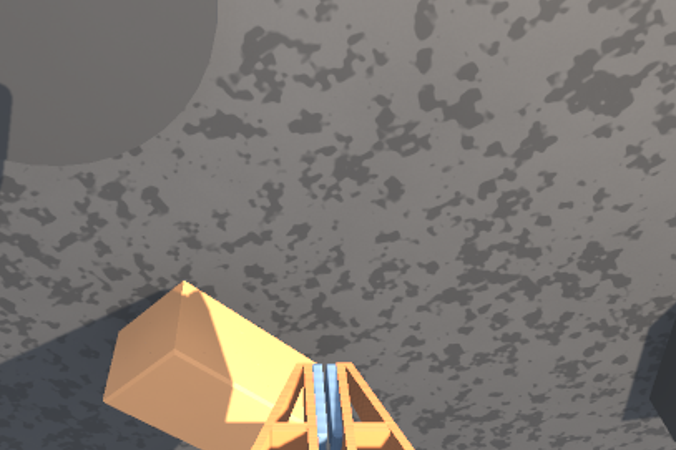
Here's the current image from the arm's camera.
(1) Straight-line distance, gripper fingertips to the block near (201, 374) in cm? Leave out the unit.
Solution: 7.3
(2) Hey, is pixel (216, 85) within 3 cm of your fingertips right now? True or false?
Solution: false
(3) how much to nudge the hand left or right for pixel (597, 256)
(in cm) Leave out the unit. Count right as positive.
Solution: +9.8
